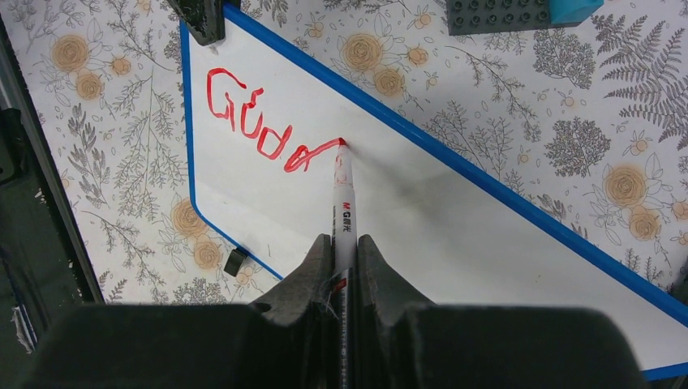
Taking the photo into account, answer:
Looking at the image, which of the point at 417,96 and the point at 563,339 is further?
the point at 417,96

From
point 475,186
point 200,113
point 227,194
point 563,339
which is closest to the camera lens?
point 563,339

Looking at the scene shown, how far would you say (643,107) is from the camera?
341 millimetres

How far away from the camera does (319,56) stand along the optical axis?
0.35 metres

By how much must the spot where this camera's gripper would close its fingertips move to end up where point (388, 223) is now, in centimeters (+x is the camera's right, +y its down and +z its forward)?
(2.4, -0.4, 5.2)

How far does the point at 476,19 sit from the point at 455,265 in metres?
0.27

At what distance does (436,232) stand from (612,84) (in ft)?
0.97

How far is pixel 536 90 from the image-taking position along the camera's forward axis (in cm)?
34.5

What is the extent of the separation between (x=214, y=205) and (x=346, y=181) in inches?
7.12

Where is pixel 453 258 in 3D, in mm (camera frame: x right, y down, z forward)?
(59, 33, 195)

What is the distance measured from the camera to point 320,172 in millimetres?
204

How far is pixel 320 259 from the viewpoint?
0.11m

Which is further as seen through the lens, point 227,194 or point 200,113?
point 227,194

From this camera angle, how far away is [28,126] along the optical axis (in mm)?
362

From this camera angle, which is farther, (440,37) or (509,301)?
(440,37)

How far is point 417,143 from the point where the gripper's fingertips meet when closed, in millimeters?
54

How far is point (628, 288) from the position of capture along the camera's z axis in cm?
15.1

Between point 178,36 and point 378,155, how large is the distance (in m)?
0.30

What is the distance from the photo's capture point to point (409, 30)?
35.1 cm

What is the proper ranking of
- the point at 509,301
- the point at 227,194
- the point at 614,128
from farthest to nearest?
1. the point at 614,128
2. the point at 227,194
3. the point at 509,301

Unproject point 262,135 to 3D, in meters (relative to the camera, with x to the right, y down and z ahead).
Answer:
(-0.051, -0.038, 0.210)

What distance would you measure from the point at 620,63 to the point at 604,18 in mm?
49

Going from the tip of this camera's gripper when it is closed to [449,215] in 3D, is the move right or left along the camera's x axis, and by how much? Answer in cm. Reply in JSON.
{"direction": "right", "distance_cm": 5.2}

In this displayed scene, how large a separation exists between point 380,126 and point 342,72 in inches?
8.41

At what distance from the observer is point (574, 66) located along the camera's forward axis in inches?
13.57

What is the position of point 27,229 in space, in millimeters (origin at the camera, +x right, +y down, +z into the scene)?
(-328, 32, 356)

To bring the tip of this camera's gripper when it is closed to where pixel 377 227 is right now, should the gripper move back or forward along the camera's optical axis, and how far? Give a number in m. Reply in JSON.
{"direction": "forward", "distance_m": 0.059}
